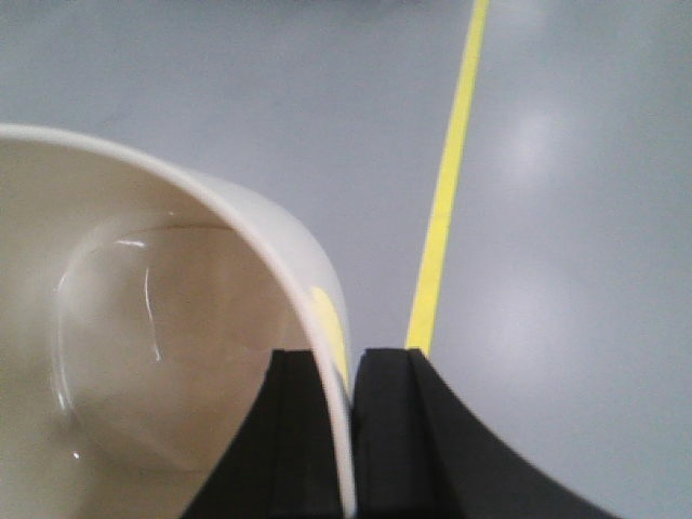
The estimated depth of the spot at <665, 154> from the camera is 1681 millimeters.
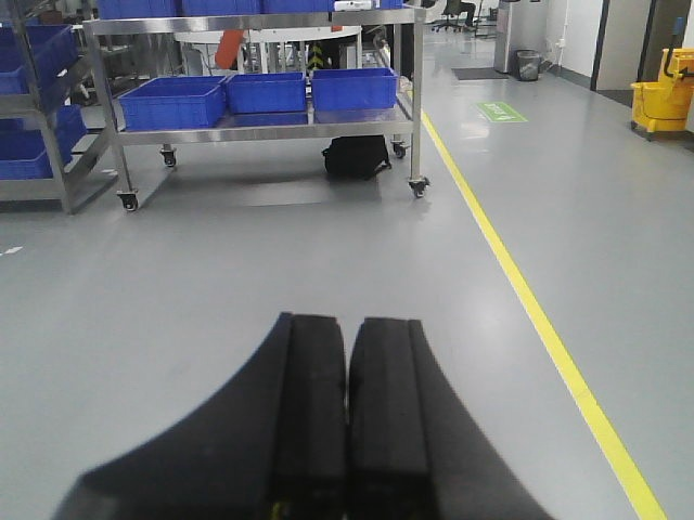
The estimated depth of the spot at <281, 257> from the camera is 2135 millimeters.
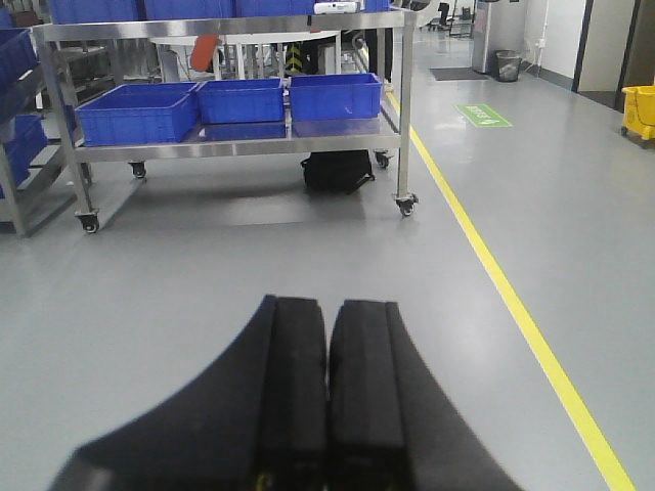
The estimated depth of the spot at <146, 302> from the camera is 1753 millimeters.
